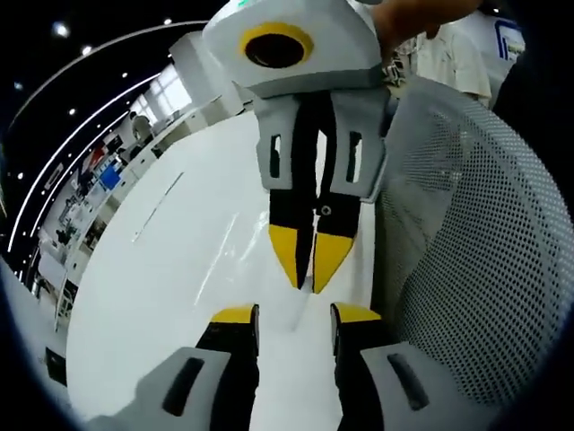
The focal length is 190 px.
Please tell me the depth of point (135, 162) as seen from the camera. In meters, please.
1.711 m

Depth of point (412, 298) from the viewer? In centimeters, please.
14.1 cm

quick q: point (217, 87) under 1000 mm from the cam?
no

